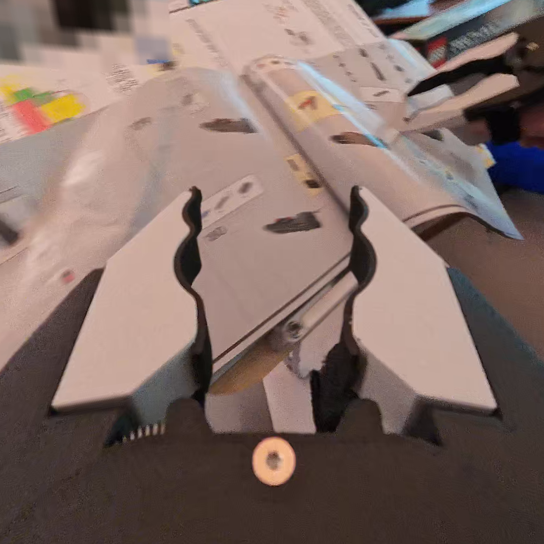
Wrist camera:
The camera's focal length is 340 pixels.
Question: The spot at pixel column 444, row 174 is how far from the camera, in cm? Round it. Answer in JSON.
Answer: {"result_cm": 30}

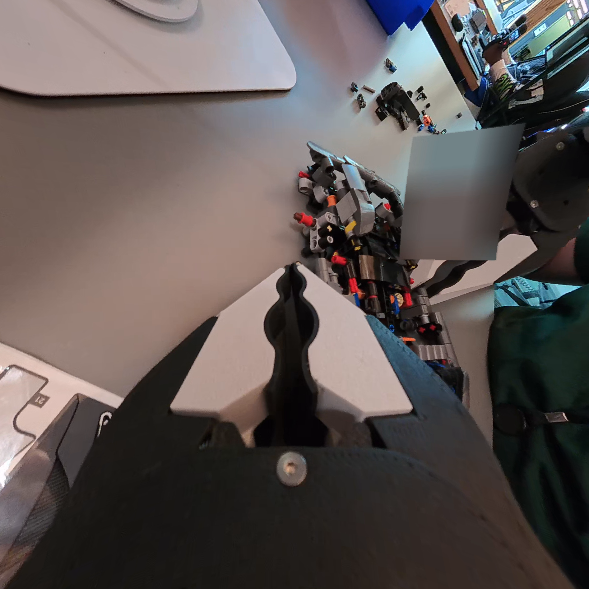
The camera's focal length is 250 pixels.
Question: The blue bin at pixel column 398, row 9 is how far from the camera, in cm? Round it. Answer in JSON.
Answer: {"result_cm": 38}

